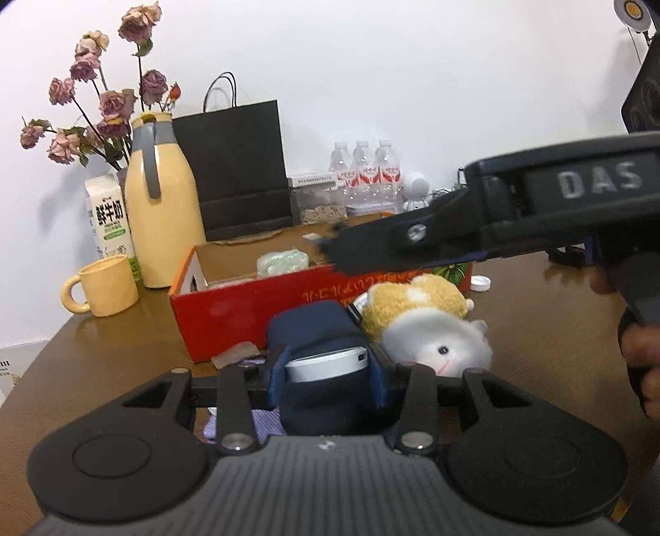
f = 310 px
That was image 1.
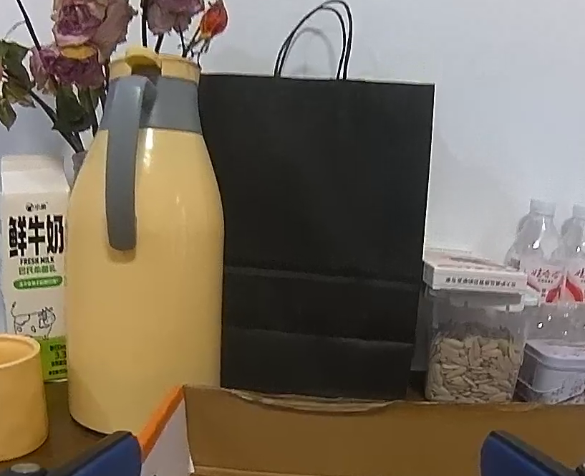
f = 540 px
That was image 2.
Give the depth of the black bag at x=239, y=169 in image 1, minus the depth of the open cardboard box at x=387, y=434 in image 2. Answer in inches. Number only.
10.2

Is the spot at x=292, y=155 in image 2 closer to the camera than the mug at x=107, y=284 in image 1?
No.

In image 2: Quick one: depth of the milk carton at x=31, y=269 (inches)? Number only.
19.1

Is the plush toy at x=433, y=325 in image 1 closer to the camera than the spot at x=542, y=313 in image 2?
Yes.

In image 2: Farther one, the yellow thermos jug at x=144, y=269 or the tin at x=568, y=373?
tin

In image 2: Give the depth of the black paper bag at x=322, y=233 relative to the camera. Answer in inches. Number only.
20.9

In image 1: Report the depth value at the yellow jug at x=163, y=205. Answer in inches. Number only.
17.7

